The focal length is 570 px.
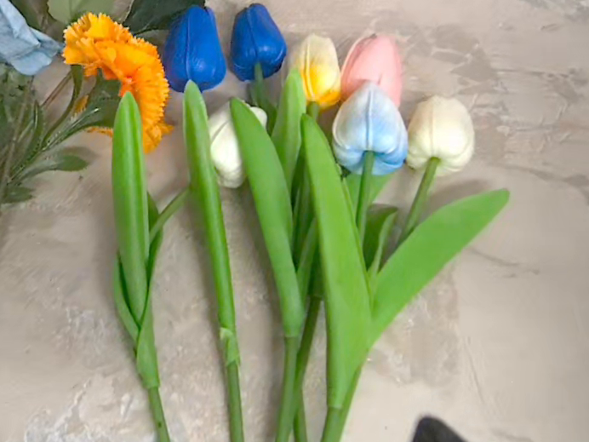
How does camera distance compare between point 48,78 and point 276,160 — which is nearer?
point 276,160

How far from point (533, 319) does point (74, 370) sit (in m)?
0.22

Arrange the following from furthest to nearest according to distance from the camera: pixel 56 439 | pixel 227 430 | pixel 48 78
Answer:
1. pixel 48 78
2. pixel 227 430
3. pixel 56 439

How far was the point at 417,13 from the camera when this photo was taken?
417 mm

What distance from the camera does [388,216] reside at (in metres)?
0.32

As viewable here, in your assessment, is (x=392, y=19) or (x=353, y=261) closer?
(x=353, y=261)

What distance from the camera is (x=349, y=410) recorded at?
10.28 inches

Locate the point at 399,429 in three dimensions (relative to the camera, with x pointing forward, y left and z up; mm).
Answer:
(290, -40, -82)

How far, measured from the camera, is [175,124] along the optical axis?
1.077 feet

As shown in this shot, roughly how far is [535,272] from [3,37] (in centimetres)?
28.8

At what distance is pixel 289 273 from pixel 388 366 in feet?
0.21

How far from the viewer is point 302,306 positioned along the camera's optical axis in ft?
0.91

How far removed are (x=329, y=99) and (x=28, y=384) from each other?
0.667 feet

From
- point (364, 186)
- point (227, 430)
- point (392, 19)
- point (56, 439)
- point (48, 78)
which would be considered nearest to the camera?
point (56, 439)

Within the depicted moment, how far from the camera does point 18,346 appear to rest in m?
0.26

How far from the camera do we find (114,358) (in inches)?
10.47

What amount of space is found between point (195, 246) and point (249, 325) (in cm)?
4.5

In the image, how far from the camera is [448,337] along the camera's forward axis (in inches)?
12.42

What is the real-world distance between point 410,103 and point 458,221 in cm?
8.6

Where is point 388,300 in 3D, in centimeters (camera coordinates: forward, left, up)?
(29.8, -3.9, -3.2)

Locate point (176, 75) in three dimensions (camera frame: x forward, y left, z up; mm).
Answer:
(286, 61, 70)

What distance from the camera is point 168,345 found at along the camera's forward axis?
275 millimetres

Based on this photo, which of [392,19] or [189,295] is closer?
[189,295]
